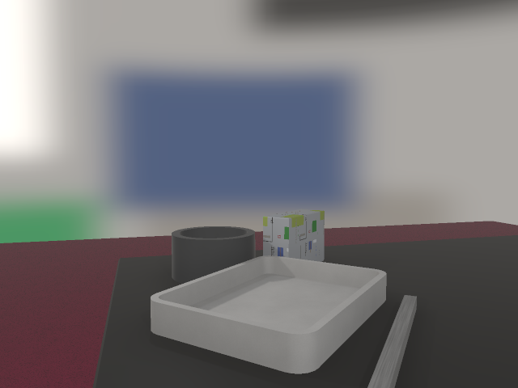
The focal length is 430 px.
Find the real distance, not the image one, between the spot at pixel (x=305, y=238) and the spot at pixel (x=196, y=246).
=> 136 mm
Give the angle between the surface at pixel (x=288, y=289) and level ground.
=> 0°
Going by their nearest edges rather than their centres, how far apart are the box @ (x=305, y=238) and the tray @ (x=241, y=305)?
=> 10 mm
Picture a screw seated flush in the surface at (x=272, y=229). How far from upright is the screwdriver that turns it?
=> 90°
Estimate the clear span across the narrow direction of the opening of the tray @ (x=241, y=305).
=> 125 mm
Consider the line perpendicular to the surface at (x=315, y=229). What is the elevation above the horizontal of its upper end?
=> 0°
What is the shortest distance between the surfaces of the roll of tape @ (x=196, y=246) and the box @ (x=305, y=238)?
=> 9 mm
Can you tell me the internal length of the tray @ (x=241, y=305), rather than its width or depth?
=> 168 mm
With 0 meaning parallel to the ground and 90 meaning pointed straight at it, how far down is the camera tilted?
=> 4°
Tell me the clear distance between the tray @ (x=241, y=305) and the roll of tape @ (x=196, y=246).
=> 6 mm
